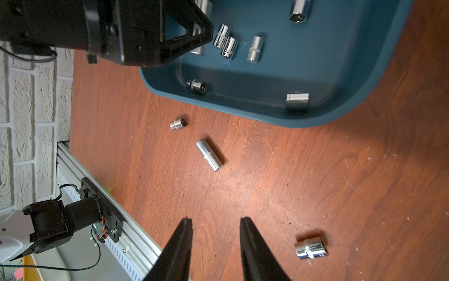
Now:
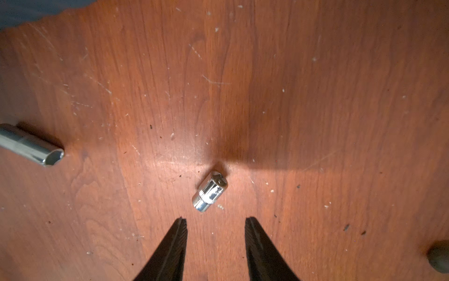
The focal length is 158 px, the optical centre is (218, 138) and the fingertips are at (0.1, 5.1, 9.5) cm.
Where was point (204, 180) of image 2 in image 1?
[311, 239]
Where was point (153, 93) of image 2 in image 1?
[301, 168]
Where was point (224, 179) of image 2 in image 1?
[326, 247]
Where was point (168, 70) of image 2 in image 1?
[320, 162]
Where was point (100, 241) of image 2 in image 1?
[205, 226]
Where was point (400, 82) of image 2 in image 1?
out of view
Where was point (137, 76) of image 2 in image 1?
[296, 154]
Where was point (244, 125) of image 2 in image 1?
[360, 221]
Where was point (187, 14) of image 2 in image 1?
[351, 142]
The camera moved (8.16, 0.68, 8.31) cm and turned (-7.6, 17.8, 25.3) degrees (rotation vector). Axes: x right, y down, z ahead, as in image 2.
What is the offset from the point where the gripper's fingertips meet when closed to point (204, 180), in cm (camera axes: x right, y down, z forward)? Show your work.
Match in image 1: (311, 239)
Lens distortion: small
Without the rotation = (311, 239) rotated by (7.6, -17.8, -25.3) degrees = (274, 171)
Parallax in x = 274 - 204 = 70 px
Pixels from centre = 274 - 218 = 56 px
Depth = (focal length · move right - pixels from centre · move ahead) / parallax = (158 · 8.16 - 56 · 8.31) / 70 = (1289.28 - 465.36) / 70 = 823.92 / 70 = 11.8 cm
Right of the camera ≈ -1.0 cm
Down from the camera ≈ 2.9 cm
From the fingertips = (right, down, depth) - fingertips = (-1.0, 2.9, 11.8) - (0.1, 5.1, 9.5) = (-1.1, -2.2, 2.3) cm
Is that point where the fingertips would close? no
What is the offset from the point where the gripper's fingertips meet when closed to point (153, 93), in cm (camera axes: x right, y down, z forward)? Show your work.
Match in image 1: (301, 168)
Lens distortion: small
Without the rotation = (301, 168) rotated by (7.6, -17.8, -25.3) degrees = (247, 121)
Parallax in x = 247 - 153 = 94 px
Pixels from centre = 247 - 218 = 29 px
Depth = (focal length · move right - pixels from centre · move ahead) / parallax = (158 · 8.16 - 29 · 8.31) / 94 = (1289.28 - 240.99) / 94 = 1048.29 / 94 = 11.2 cm
Right of the camera ≈ -4.7 cm
Down from the camera ≈ -3.0 cm
From the fingertips = (right, down, depth) - fingertips = (-4.7, -3.0, 11.2) - (0.1, 5.1, 9.5) = (-4.8, -8.1, 1.7) cm
Is that point where the fingertips would close? no
